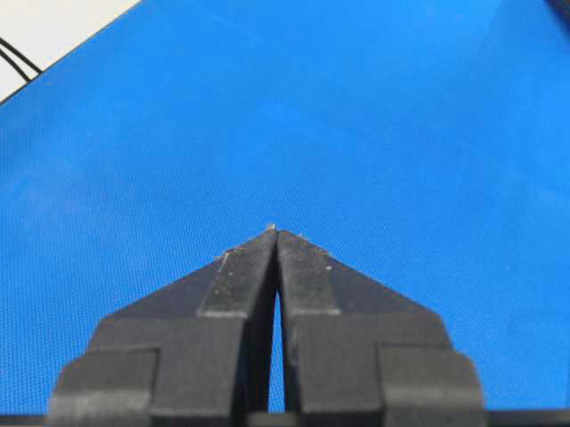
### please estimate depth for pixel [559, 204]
13.0 inches

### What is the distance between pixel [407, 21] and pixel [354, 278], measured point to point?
14.6 inches

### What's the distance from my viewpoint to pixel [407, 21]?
16.9 inches

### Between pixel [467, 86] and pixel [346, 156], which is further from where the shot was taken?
pixel [467, 86]

